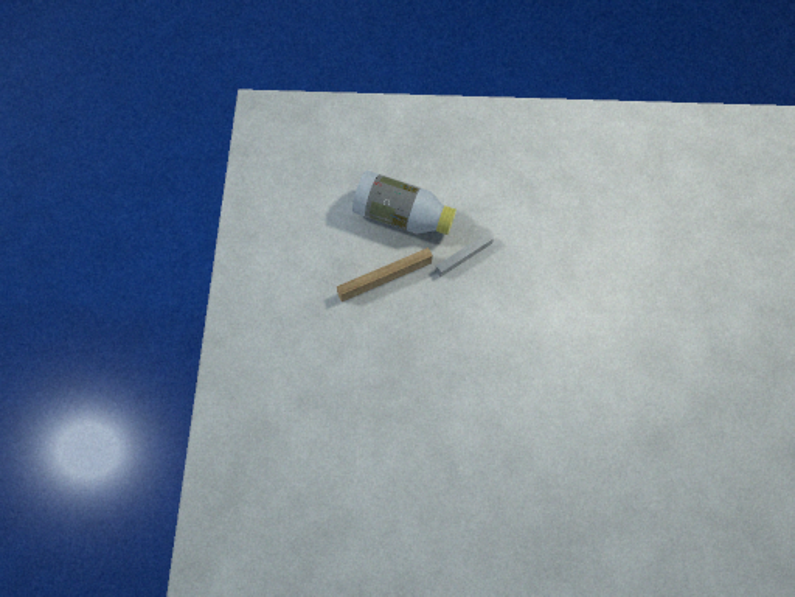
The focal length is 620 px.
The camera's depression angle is 66 deg.
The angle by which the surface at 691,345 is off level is 0 deg.
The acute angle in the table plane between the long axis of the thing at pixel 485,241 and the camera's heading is 50 deg.
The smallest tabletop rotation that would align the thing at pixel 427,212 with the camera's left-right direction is 20 deg.
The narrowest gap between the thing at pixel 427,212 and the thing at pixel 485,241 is 21 mm.
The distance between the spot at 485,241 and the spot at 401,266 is 100 mm.
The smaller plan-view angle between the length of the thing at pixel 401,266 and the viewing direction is 59 deg.
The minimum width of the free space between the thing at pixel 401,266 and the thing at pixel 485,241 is 9 mm.
